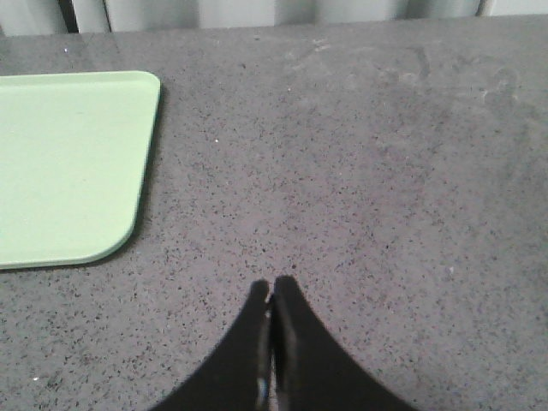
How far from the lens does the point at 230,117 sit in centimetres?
44.0

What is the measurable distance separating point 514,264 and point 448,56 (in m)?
0.31

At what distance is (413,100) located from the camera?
1.502 feet

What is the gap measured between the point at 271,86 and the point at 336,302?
0.920ft

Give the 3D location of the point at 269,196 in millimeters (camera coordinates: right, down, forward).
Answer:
(-2, 1, 360)

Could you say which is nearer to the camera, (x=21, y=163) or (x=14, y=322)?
(x=14, y=322)

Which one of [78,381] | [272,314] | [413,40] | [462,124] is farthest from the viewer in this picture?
[413,40]

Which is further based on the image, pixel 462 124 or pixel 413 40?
pixel 413 40

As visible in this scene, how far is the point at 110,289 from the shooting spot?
0.30 metres

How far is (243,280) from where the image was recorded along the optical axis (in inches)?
11.86

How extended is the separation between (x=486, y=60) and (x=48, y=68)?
1.742 feet

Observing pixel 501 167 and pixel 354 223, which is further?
pixel 501 167

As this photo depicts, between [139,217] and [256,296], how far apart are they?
0.26 meters

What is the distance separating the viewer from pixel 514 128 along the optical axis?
421mm

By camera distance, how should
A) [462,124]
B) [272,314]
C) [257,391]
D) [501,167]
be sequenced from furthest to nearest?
[462,124] → [501,167] → [272,314] → [257,391]

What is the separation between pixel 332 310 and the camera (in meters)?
0.28

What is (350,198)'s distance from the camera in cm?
35.7

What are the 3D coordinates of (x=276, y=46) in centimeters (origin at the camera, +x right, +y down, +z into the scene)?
(0.6, -19.3, 54.9)

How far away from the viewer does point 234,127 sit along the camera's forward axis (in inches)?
16.88

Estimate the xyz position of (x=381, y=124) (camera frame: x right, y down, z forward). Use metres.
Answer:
(0.112, -0.072, 0.429)

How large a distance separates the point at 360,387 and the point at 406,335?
0.745 ft

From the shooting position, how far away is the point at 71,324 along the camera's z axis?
10.97 inches

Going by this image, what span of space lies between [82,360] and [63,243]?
98mm
